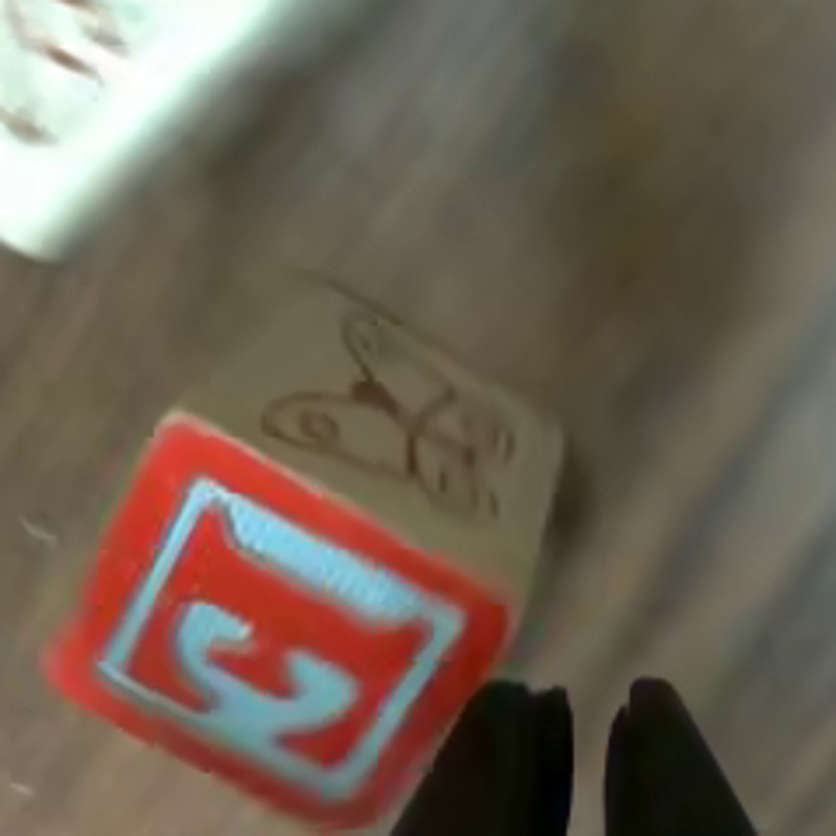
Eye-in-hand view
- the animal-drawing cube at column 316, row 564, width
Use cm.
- 3.0 cm
